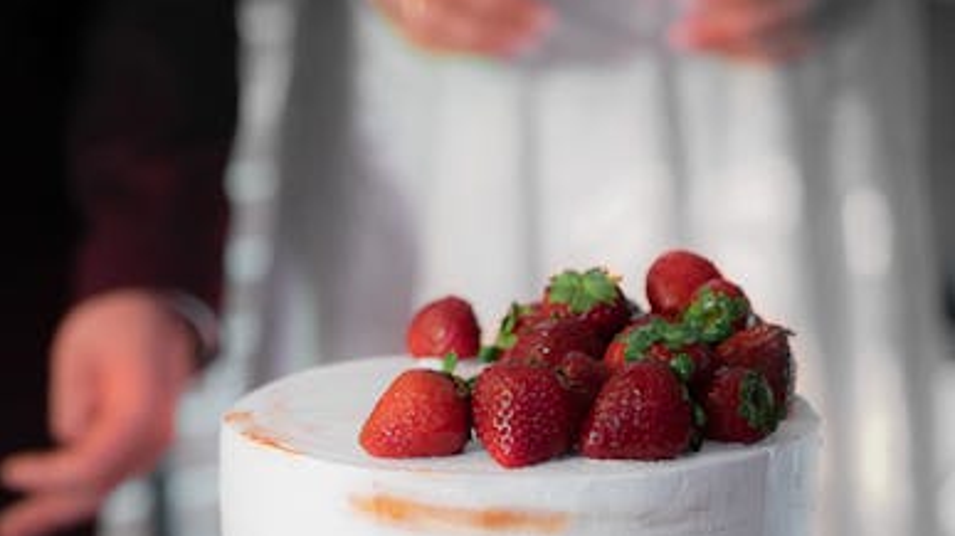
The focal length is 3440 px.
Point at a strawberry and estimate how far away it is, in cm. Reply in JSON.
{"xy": [420, 416], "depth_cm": 120.5}
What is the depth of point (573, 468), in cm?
118.7
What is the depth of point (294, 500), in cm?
121.2
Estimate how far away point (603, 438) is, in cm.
118.6
